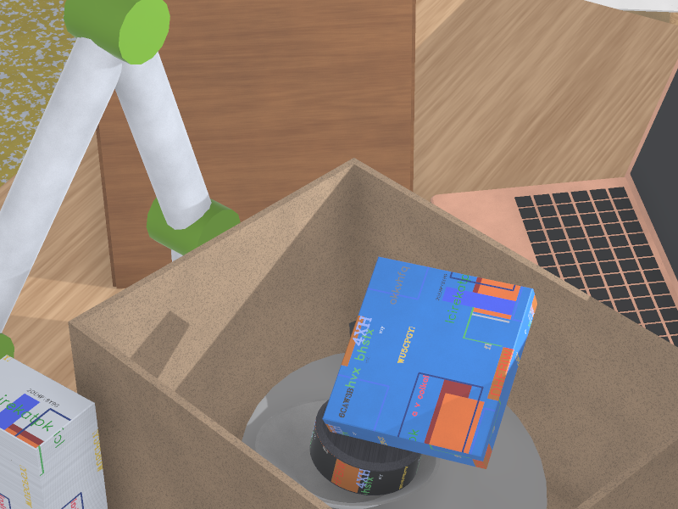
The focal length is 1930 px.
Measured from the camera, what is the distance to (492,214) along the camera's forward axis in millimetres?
1890

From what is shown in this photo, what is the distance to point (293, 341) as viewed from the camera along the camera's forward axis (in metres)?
1.654

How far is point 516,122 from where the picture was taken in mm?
2036

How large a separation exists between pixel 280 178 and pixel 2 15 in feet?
6.531

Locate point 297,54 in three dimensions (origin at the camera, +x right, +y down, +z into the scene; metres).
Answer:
(-0.036, -0.174, 1.680)

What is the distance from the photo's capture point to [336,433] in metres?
1.449

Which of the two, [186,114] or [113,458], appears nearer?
[113,458]

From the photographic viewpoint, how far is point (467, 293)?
1445 mm

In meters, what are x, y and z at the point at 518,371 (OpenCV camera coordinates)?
(0.145, 0.095, 1.563)

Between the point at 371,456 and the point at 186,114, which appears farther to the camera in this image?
the point at 186,114

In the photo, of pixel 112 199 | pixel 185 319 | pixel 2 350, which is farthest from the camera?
pixel 112 199

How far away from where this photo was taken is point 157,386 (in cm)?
138.9

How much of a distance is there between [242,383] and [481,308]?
10.91 inches

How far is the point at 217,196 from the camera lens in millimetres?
1767

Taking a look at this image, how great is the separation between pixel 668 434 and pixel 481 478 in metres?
0.156

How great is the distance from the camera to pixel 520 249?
6.054 ft

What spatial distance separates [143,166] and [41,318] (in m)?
0.179

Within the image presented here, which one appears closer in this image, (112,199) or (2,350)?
(2,350)

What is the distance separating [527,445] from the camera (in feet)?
5.046

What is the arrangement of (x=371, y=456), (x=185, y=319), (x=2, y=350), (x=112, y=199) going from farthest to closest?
(x=112, y=199) → (x=2, y=350) → (x=185, y=319) → (x=371, y=456)

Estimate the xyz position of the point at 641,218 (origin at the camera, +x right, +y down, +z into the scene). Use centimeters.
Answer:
(29.5, -3.5, 188.2)

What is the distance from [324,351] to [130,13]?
15.48 inches

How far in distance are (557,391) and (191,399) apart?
300mm
